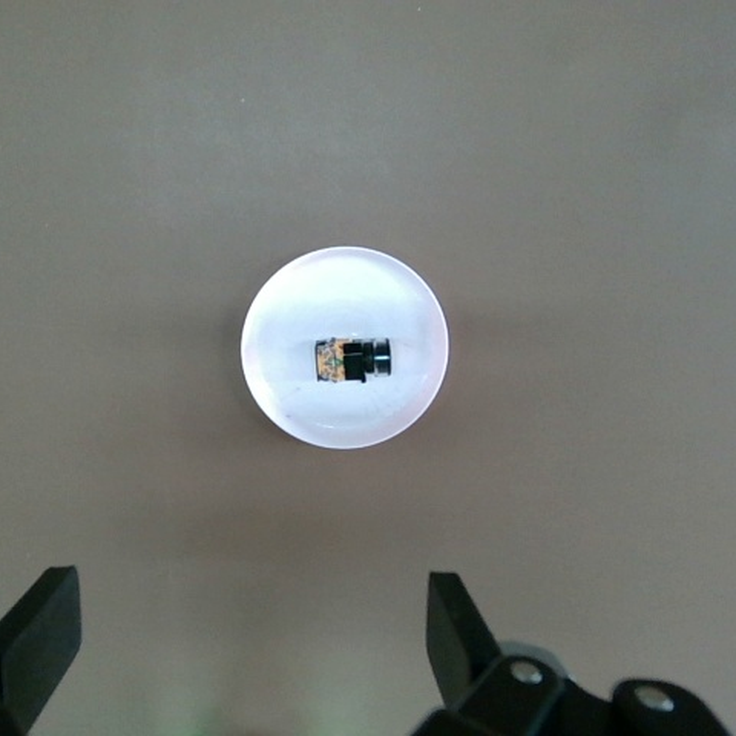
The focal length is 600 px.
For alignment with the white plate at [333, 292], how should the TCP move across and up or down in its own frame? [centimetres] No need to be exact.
5cm right and 9cm up

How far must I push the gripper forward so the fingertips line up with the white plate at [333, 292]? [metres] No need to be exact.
roughly 0.38m

